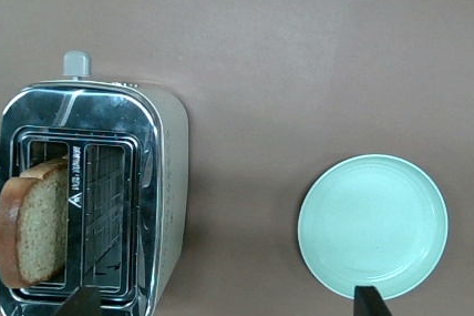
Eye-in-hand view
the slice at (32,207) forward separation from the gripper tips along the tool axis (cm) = 20.2
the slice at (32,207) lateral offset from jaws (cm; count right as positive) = -18.3
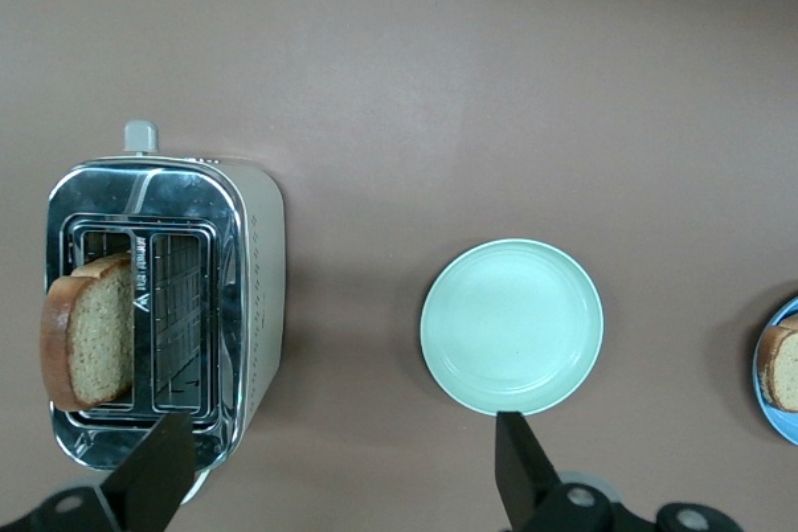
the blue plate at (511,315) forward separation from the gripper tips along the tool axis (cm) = 39.9
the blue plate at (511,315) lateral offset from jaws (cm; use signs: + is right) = 15.7
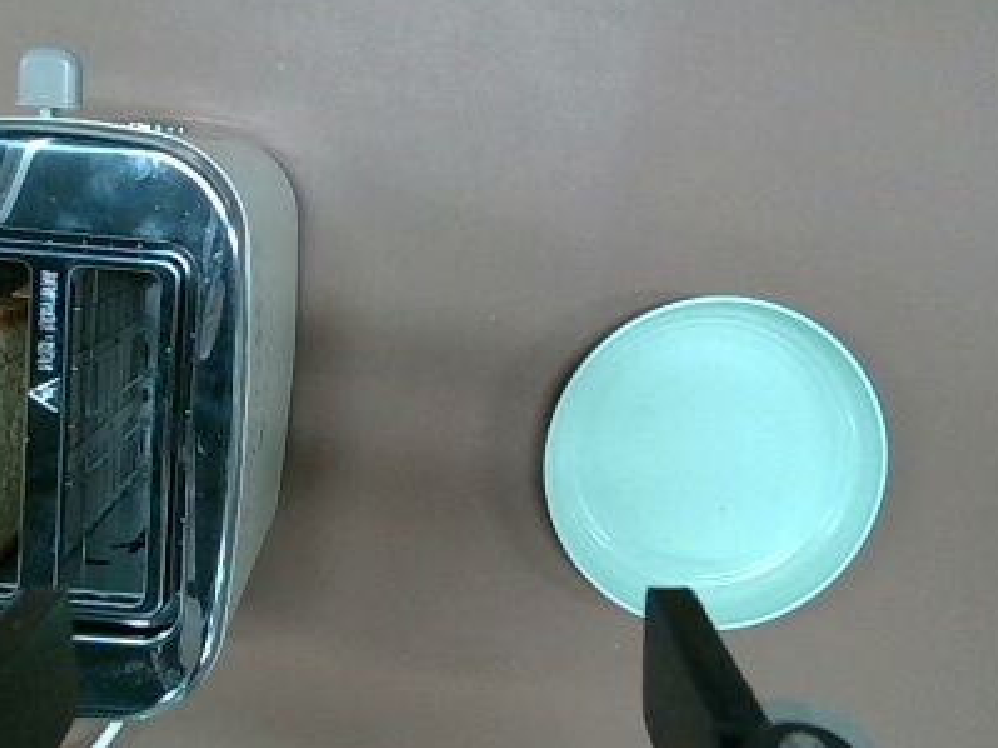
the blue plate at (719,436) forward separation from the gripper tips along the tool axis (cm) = 40.0
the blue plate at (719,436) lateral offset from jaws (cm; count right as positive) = 18.4
